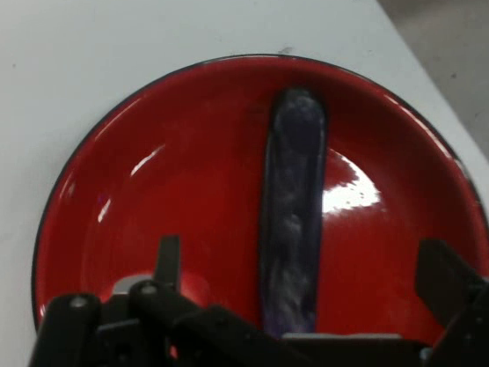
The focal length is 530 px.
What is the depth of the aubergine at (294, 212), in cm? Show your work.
True size ≈ 3.5 cm
Edges: (260, 210), (322, 214)
Size in the image = √((322 − 260)² + (214 − 210)²) = 62 px
Depth = focal length × true size / size in the image = 530 × 3.5 / 62 = 29.9 cm
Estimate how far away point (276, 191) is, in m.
0.305
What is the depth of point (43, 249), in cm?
31.1
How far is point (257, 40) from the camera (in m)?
0.394
